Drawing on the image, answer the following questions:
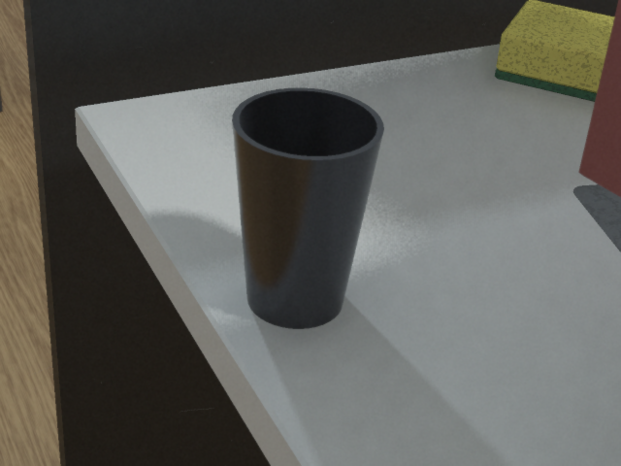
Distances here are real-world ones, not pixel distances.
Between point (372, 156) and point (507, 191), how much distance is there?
0.182 m

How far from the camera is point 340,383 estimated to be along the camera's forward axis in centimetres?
48.4

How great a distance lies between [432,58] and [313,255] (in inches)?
12.95

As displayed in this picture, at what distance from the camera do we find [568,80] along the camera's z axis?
734 millimetres

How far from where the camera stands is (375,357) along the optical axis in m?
0.501

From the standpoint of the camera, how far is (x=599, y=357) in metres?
0.511

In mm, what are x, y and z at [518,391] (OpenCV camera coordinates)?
(92, 70, 488)

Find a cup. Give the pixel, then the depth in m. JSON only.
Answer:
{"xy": [302, 198], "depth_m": 0.465}

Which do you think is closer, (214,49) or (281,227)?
(281,227)

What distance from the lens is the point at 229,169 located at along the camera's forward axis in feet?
2.070

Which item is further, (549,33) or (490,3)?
(490,3)

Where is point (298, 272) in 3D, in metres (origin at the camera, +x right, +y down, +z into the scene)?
(-0.005, 0.017, 0.492)

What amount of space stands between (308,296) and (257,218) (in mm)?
46

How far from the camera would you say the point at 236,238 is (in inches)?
22.56

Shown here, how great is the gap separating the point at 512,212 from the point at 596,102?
0.838ft

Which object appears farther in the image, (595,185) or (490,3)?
(490,3)

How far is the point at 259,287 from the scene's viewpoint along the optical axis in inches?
19.96

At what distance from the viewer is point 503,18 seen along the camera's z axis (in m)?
0.871
